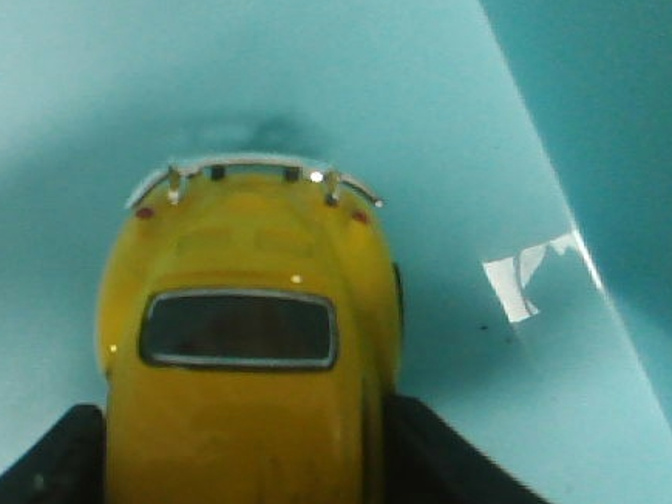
Report the car at [249, 308]'s offset above or below the gripper's aim line in the gripper's own frame.

Up 0.031 meters.

Quick one: depth of the car at [249, 308]?

Roughly 0.104 meters.

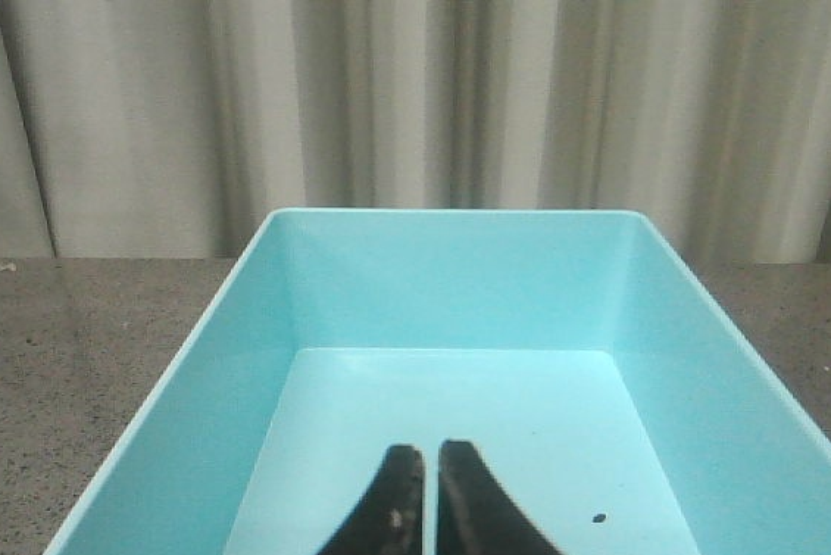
Quick one: depth of the blue box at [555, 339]?

Roughly 0.493 meters.

